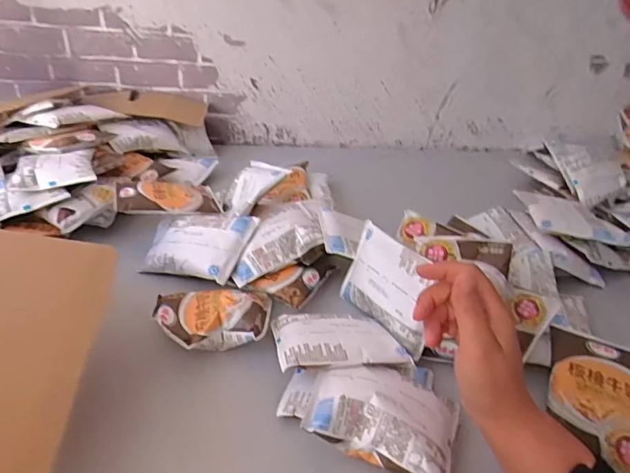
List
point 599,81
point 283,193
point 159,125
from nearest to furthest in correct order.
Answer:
point 283,193 < point 159,125 < point 599,81

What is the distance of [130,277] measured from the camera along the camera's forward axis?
558 mm

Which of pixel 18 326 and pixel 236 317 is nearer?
pixel 18 326

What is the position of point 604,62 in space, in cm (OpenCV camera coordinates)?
(57.7, -34.6, 92.7)

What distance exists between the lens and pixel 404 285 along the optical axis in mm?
477

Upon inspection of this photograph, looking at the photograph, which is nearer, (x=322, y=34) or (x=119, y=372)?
(x=119, y=372)

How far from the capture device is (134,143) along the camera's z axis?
2.441ft

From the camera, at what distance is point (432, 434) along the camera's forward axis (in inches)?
14.87

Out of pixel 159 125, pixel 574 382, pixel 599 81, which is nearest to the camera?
pixel 574 382

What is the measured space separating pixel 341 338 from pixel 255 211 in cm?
25.7

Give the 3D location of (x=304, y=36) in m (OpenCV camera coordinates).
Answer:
(-0.019, -0.368, 0.854)

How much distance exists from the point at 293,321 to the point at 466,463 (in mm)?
203

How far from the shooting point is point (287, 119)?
0.937 meters

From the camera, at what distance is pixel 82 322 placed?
372 mm

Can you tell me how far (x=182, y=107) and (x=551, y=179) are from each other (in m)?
0.669

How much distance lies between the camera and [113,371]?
44.3cm

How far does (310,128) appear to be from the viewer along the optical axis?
3.125 ft

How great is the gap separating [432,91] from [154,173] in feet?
1.839

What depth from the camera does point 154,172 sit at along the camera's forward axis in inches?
27.79

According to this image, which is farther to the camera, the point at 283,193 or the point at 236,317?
the point at 283,193

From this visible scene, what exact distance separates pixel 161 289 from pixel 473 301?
0.351 meters

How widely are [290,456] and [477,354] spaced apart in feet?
0.680

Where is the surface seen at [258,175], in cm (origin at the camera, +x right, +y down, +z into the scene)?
(-7.6, -8.3, 62.7)
